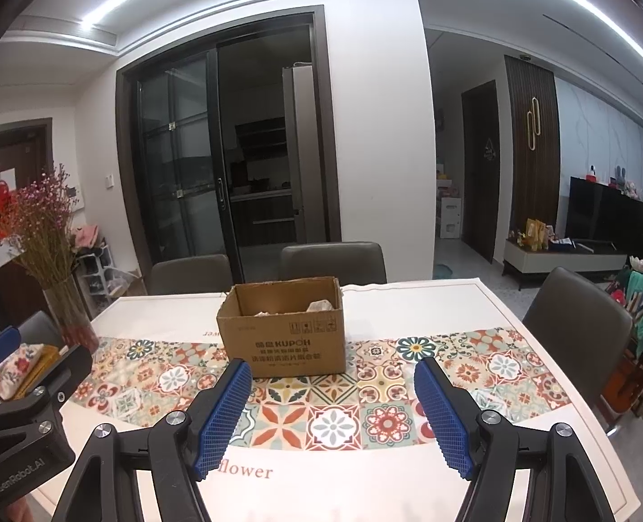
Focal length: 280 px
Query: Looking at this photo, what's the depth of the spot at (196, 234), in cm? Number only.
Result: 187.4
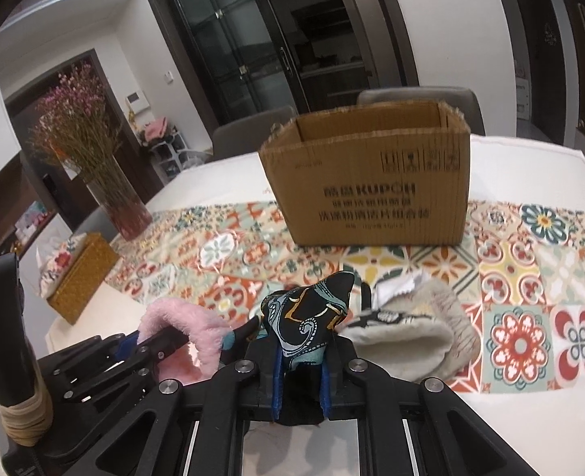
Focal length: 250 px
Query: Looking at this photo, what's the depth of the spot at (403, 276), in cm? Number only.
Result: 25.6
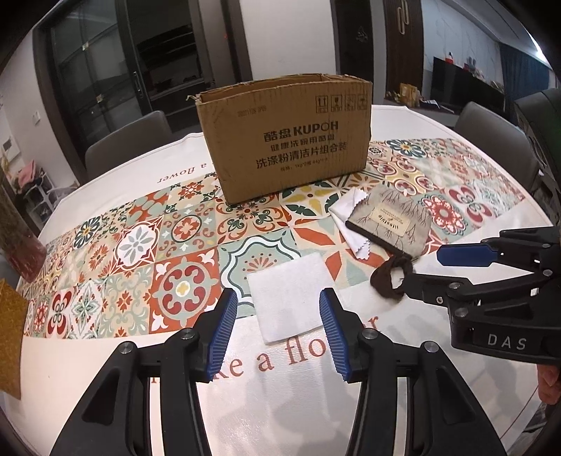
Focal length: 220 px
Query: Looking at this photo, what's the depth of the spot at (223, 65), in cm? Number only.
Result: 111.7
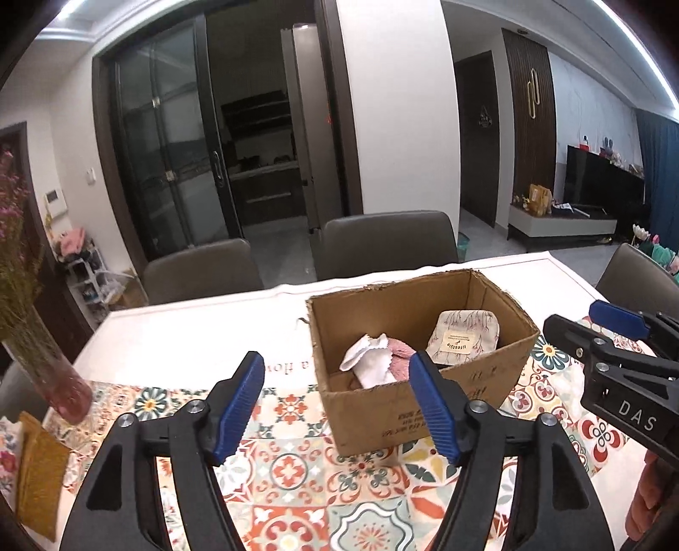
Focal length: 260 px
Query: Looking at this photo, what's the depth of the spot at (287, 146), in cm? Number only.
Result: 305.5
